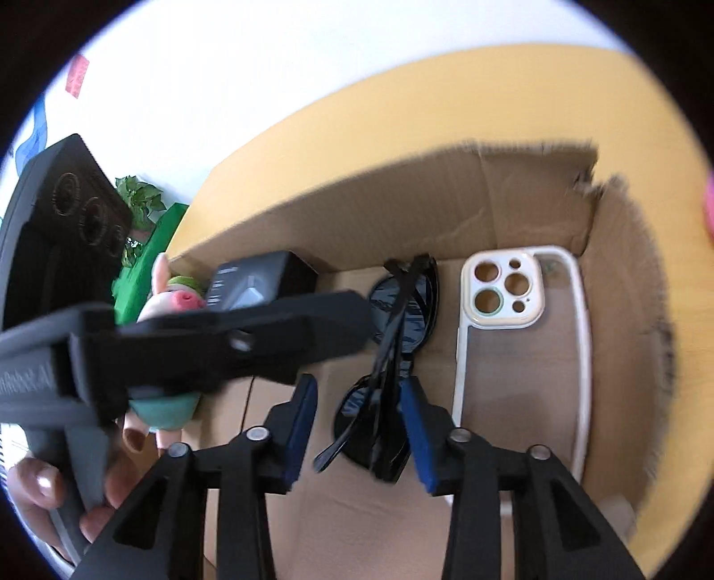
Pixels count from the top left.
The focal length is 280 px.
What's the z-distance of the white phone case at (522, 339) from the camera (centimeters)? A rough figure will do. Approximately 13 centimeters.
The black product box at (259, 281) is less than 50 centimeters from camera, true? yes
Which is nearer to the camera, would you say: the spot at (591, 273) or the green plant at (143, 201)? It looks like the spot at (591, 273) is nearer.
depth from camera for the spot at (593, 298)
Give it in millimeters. 106 millimeters.
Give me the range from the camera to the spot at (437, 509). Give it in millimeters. Depth: 119 millimeters.
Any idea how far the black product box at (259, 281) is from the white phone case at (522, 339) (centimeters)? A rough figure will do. roughly 19 centimeters
